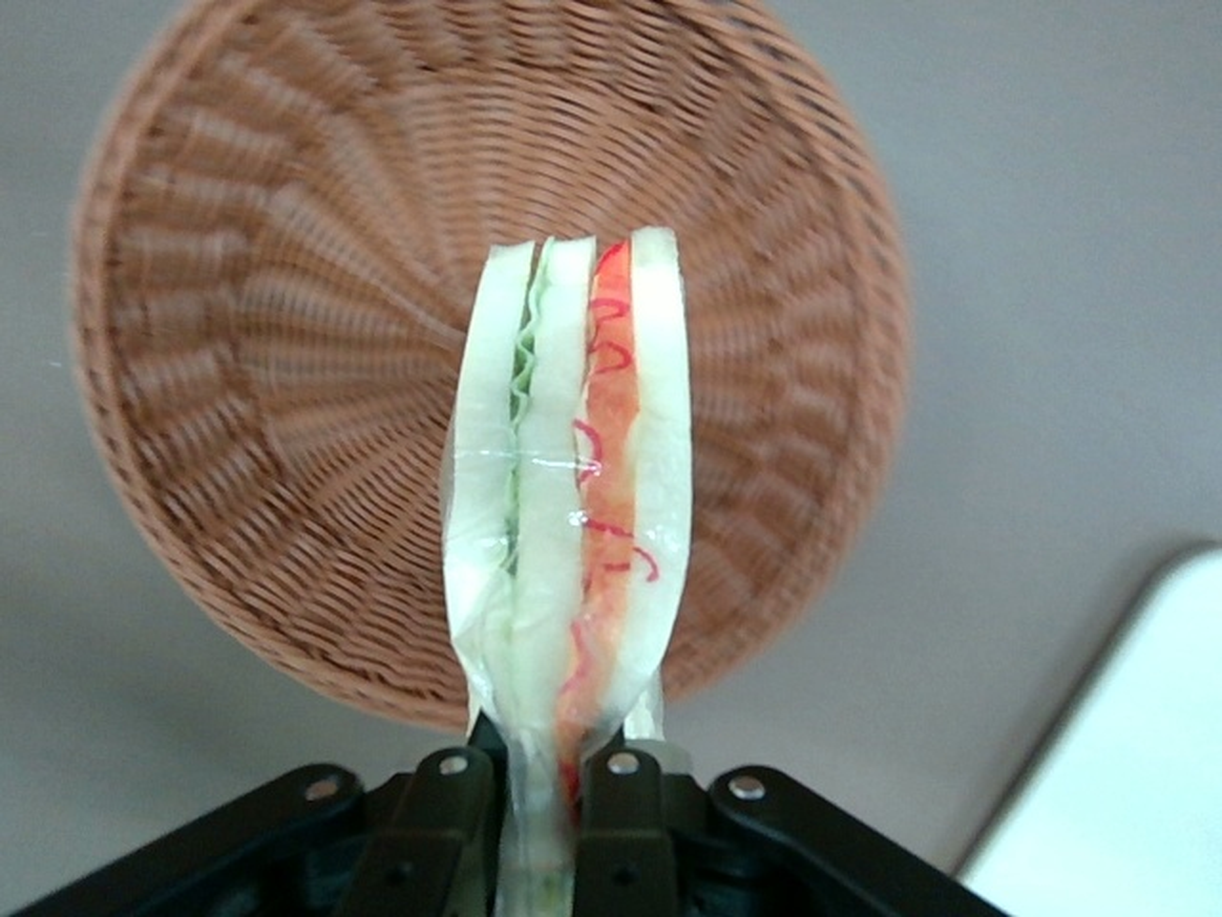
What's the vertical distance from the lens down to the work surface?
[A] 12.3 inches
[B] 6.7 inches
A
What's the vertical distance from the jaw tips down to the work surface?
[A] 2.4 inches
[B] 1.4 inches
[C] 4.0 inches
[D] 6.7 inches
D
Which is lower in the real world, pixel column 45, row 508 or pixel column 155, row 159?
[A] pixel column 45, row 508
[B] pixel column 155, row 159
A
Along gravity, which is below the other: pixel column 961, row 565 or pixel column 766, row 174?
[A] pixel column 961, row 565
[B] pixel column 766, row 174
A
